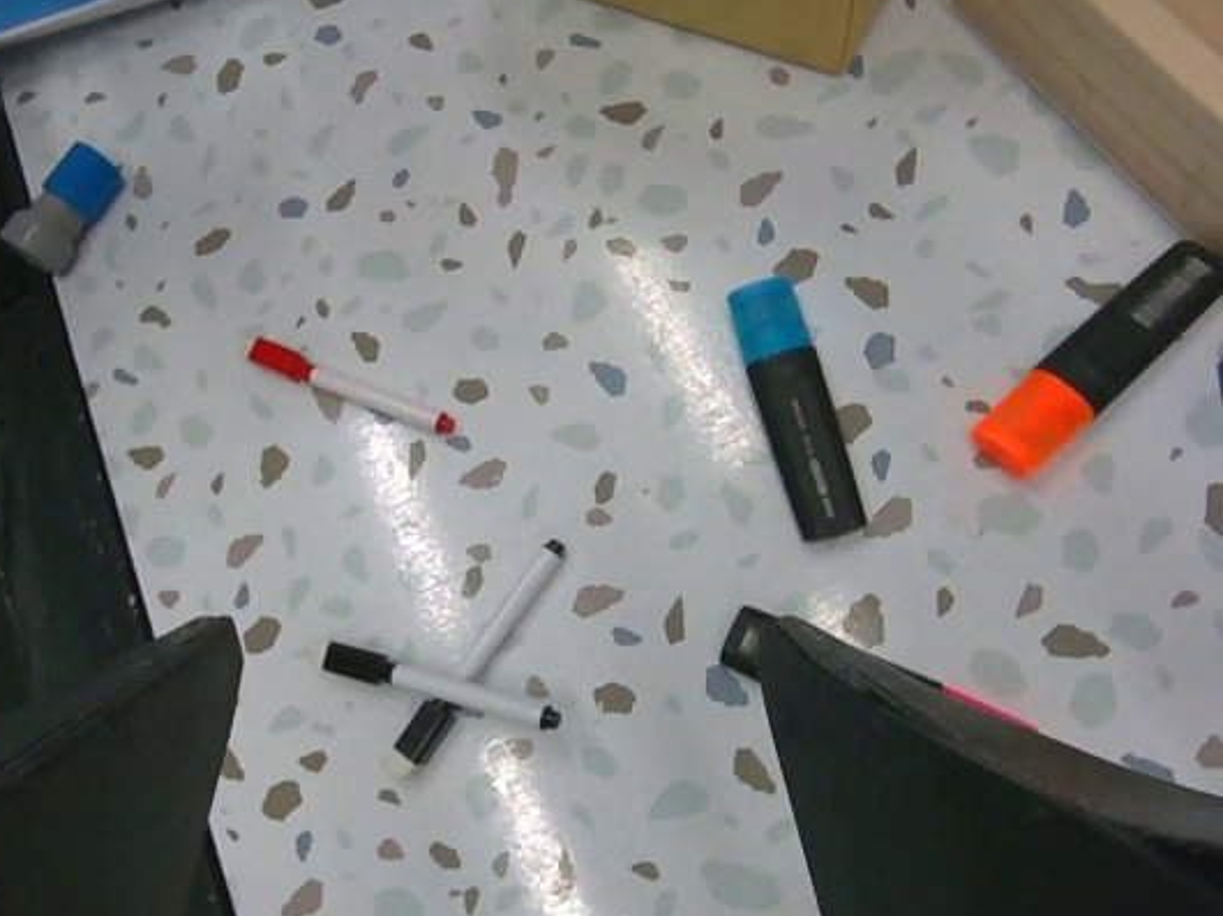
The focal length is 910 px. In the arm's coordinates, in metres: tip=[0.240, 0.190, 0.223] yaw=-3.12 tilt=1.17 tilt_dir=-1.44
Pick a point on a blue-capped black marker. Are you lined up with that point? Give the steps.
Blue-capped black marker: pixel (794, 402)
Spot straight below the gripper: (640, 723)
Gap right in the picture ~ 0.066 m
Gap up in the picture ~ 0.118 m
Picture right, in the arm's axes = (cos(yaw), sin(yaw)) = (cos(-3.12), sin(-3.12)) = (-1.000, -0.022)
Picture up, in the arm's axes = (-sin(yaw), cos(yaw)) = (0.022, -1.000)
Move = gap right * picture right + gap up * picture up = 0.066 * (-1.000, -0.022) + 0.118 * (0.022, -1.000) = (-0.063, -0.119) m
Goal = tip + move = (0.240, 0.190) + (-0.063, -0.119) = (0.177, 0.071) m
Length of the move = sqrt((-0.063)**2 + (-0.119)**2) = 0.135 m
Lined up (within 0.02 m)? 0.135 >= 0.02, so no
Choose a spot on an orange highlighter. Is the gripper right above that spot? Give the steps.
Orange highlighter: pixel (1101, 356)
Spot straight below the gripper: (640, 723)
Gap right in the picture ~ 0.173 m
Gap up in the picture ~ 0.124 m
Picture right, in the arm's axes = (cos(yaw), sin(yaw)) = (cos(-3.12), sin(-3.12)) = (-1.000, -0.022)
Picture up, in the arm's axes = (-sin(yaw), cos(yaw)) = (0.022, -1.000)
Move = gap right * picture right + gap up * picture up = 0.173 * (-1.000, -0.022) + 0.124 * (0.022, -1.000) = (-0.170, -0.128) m
Goal = tip + move = (0.240, 0.190) + (-0.170, -0.128) = (0.070, 0.062) m
Length of the move = sqrt((-0.170)**2 + (-0.128)**2) = 0.213 m
Lined up (within 0.02 m)? 0.213 >= 0.02, so no
